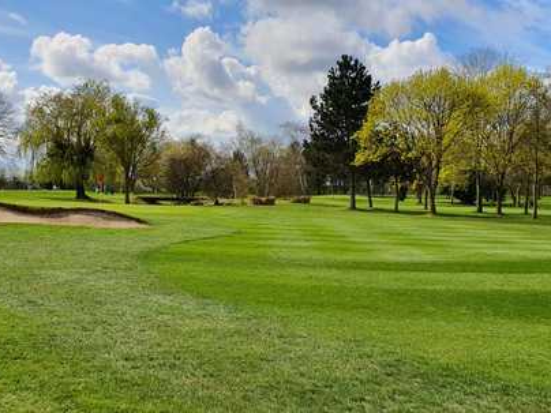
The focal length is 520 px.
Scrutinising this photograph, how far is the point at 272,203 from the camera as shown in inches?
2527

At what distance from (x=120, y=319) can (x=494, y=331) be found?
5847 millimetres

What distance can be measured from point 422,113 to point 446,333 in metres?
43.9

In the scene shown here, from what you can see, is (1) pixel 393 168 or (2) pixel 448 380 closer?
(2) pixel 448 380

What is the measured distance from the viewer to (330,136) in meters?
59.5

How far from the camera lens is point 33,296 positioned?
9.37m

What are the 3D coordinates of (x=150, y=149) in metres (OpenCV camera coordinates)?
(-15.93, -7.31, 66.67)

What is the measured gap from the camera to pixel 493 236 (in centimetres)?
2418

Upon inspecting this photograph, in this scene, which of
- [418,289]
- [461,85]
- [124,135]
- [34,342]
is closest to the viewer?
[34,342]

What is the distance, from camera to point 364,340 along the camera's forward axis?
24.8 feet

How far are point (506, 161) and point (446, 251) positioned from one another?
37492 mm

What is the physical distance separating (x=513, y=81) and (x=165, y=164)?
44.7 meters

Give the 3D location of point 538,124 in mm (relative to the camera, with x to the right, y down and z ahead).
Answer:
(24315, -7582, 48887)

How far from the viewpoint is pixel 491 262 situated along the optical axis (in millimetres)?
15562

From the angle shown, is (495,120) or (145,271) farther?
(495,120)

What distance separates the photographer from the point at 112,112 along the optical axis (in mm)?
58203

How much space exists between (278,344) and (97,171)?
2216 inches

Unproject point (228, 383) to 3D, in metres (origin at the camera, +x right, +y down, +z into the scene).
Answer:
(-0.52, 1.94, 5.74)

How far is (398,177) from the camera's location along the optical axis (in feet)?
212

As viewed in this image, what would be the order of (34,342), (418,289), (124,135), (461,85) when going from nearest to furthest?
1. (34,342)
2. (418,289)
3. (461,85)
4. (124,135)

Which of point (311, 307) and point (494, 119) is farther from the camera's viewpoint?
point (494, 119)

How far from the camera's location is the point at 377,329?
321 inches

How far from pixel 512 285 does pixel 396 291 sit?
9.76 ft
